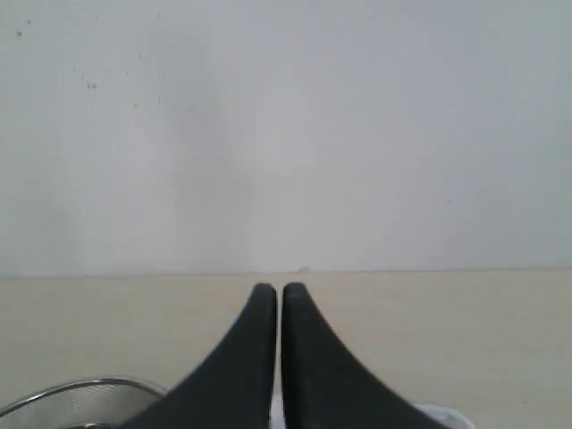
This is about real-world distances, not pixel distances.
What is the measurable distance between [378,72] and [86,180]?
475mm

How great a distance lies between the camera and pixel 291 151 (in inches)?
23.16

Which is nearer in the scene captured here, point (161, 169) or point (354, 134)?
point (354, 134)

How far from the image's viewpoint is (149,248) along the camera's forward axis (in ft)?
2.34

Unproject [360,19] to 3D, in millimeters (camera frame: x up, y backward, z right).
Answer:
(197, -493, 84)

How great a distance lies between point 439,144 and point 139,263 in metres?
0.50

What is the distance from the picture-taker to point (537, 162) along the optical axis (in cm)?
51.5

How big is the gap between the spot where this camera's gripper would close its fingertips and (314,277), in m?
0.56

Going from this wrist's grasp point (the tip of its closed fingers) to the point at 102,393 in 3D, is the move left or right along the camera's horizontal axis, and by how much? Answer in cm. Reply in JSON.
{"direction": "left", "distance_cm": 15.9}

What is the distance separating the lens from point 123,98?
0.62 meters

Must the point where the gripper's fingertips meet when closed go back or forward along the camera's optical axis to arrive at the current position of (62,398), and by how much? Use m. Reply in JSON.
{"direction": "forward", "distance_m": 0.264}

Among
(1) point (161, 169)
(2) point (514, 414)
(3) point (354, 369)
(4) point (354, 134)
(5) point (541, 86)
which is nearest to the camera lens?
(3) point (354, 369)

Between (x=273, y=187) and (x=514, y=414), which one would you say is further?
(x=273, y=187)

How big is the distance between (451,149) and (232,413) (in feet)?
1.71

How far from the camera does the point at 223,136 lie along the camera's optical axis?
0.61 m

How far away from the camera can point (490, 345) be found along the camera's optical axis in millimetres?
470

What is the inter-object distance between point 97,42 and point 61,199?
0.27 meters

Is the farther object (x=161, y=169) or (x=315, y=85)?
(x=161, y=169)

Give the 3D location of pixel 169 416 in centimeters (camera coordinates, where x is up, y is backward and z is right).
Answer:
(-3.0, -6.1, -1.6)

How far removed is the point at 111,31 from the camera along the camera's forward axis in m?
0.59

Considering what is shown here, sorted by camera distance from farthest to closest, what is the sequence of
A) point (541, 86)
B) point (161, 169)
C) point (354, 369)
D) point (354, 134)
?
point (161, 169), point (354, 134), point (541, 86), point (354, 369)

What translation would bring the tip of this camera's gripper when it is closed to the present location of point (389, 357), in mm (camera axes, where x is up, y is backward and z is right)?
(-142, -356, 113)

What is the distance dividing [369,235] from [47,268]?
573mm

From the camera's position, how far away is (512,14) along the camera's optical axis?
45.1cm

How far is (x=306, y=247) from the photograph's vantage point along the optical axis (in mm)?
649

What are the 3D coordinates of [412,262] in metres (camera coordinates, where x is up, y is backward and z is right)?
(-0.092, -0.617, 0.178)

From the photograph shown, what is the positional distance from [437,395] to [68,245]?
2.048 feet
